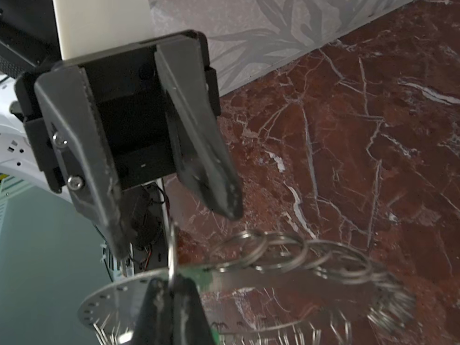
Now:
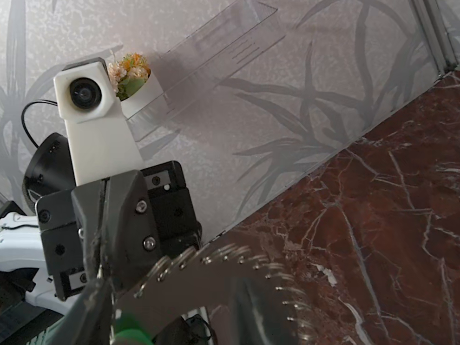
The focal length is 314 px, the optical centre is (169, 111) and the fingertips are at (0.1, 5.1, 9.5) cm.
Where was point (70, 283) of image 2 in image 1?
[65, 181]
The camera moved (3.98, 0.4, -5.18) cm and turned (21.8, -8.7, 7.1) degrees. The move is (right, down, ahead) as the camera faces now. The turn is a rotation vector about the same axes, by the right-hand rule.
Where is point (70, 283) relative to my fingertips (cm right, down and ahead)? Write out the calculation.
Match in image 1: (65, 181)
Lens distortion: small, but non-square pixels can throw off triangulation
Estimated depth: about 20.9 cm
Right of the camera: about -6.5 cm
Down from the camera: about 10.7 cm
From the fingertips = (right, down, depth) - fingertips = (-6.5, 10.7, 20.9) - (0.1, 5.1, 9.5) = (-6.6, 5.6, 11.4) cm
Would closing now pinch that exact spot? no
